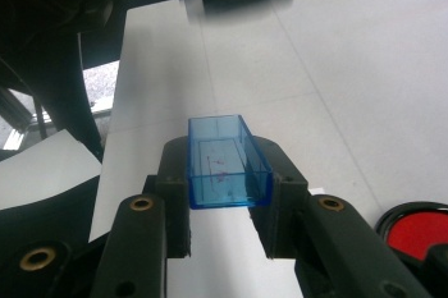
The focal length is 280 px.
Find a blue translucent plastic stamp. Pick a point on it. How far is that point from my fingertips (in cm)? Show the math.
Where the fingertips would meet: pixel (216, 160), depth ≈ 11.2 cm
Blue translucent plastic stamp: pixel (229, 170), depth ≈ 8.5 cm
Ahead = object depth − fingertip depth = 8.5 − 11.2 = -2.7 cm
Right of the fingertips ≈ 0.2 cm
Down from the fingertips ≈ 0.2 cm
Straight-line distance = √(ahead² + right² + down²) = √((-2.7)² + 0.2² + 0.2²) = 2.7 cm
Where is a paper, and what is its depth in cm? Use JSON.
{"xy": [55, 165], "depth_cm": 28.4}
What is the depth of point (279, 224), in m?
0.077
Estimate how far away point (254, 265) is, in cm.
16.9
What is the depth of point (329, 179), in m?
0.193
